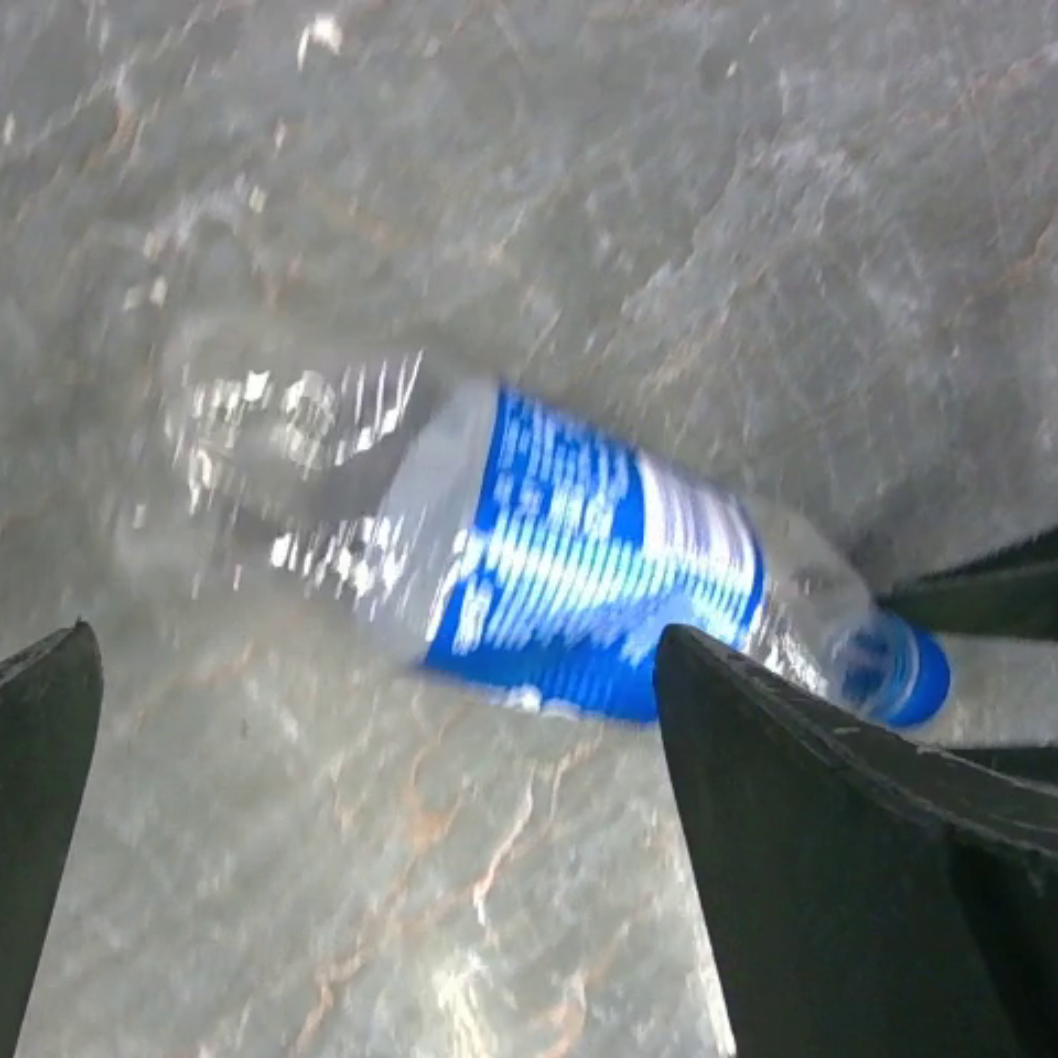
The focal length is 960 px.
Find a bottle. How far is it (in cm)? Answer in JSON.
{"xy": [430, 505], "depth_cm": 18.9}
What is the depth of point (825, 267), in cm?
29.0
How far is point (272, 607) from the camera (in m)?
0.23
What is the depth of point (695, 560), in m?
0.21
